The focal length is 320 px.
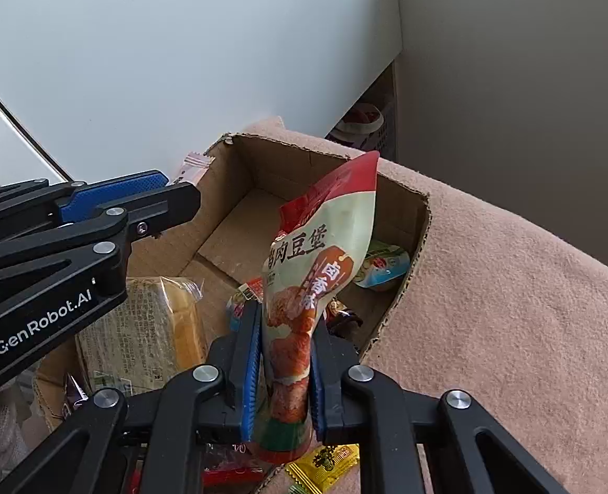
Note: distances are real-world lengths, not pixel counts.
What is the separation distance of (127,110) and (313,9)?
272mm

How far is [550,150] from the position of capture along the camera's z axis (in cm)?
51.5

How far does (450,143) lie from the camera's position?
702 mm

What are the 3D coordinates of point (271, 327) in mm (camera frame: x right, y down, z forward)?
(-10, 25, 97)

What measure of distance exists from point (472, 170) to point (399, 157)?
22.2 centimetres

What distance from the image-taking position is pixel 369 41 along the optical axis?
1.517 feet

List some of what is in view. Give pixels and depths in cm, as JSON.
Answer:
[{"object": "yellow sachet", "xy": [323, 462], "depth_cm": 15.9}, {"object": "pink cloth", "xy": [537, 318], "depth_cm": 17.7}, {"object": "box", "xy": [424, 223], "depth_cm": 17.3}, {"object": "wrapped bread pack", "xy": [149, 327], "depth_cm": 15.1}, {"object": "red-and-cream snack pouch", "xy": [318, 243], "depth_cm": 9.7}, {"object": "green jelly cup", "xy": [381, 265], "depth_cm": 19.5}]

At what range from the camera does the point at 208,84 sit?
27.5cm

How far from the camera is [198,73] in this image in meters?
0.259

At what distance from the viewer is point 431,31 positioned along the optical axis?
0.493 metres

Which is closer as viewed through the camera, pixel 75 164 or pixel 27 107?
pixel 27 107

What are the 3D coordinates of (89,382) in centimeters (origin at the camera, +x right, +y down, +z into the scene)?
(-13.7, 9.1, 16.3)

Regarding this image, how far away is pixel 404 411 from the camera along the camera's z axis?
0.218ft

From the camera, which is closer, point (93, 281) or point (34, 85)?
point (93, 281)

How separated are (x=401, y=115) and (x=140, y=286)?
29.67 inches

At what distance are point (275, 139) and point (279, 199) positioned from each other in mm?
61

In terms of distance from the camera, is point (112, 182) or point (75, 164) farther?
point (75, 164)

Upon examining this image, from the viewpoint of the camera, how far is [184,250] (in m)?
0.248
